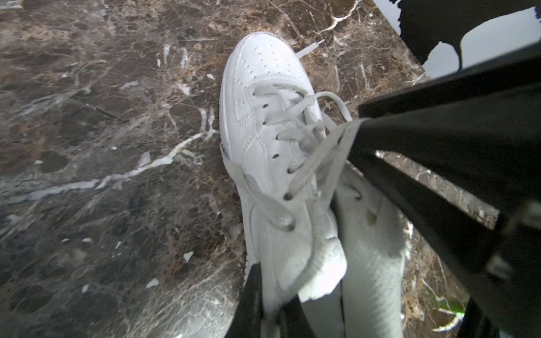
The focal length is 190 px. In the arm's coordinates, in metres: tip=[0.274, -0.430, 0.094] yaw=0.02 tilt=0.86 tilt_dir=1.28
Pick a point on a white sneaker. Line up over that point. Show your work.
White sneaker: at (277, 148)
Spot straight below the gripper: (236, 255)
Gap right in the image ≈ 0.003 m
Gap up in the image ≈ 0.059 m
Image right, in the arm's axes = (cos(yaw), sin(yaw)) = (cos(0.02), sin(0.02)) = (1.000, 0.020)
Image up, in the arm's axes = (-sin(yaw), cos(yaw)) = (-0.020, 1.000)
Move = gap right · image right + gap up · image up = 0.003 · (1.000, 0.020) + 0.059 · (-0.020, 1.000) = (0.002, 0.059) m
Goal = tip + move = (0.274, -0.430) + (0.002, 0.059) = (0.276, -0.371) m
Distance to move = √(0.002² + 0.059²) = 0.059 m
Lined up already (within 0.02 m)? 0.059 ≥ 0.02, so no
